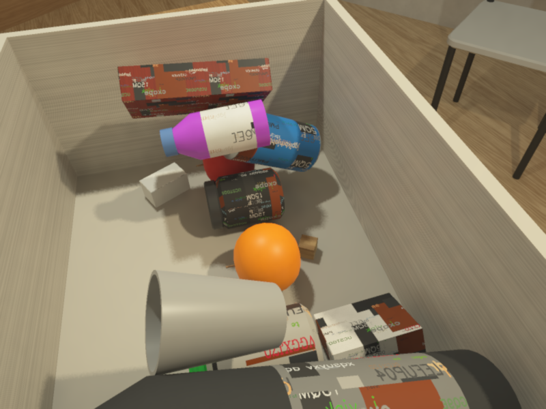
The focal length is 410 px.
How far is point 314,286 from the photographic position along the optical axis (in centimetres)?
48.8

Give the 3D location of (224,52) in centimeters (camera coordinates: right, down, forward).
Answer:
(-6.4, -19.8, 54.1)

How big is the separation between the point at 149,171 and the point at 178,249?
6.39 inches

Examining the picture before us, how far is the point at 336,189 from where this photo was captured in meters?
0.595

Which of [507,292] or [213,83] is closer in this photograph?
[507,292]

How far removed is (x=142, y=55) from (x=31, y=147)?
0.561ft

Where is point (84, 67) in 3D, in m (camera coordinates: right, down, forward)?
(-0.232, -0.169, 0.511)

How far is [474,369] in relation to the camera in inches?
11.13

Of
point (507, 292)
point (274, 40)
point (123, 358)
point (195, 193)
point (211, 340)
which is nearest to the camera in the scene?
point (211, 340)

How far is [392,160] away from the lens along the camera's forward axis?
42.1 centimetres

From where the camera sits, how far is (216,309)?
0.263 m

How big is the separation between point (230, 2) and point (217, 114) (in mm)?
765

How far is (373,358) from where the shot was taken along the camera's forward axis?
0.288m

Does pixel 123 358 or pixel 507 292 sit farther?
pixel 123 358

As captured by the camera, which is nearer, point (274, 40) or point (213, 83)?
point (213, 83)

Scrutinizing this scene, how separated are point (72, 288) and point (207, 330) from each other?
31.0 centimetres

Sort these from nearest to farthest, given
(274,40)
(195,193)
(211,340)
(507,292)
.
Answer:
(211,340), (507,292), (274,40), (195,193)

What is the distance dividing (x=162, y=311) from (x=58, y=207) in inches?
13.75

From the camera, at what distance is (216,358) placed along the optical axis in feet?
0.888

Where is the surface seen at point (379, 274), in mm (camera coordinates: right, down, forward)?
(128, 84, 497)

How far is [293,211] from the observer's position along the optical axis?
0.569 meters

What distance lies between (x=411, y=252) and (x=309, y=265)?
0.132 meters

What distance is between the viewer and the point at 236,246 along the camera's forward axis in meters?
0.455
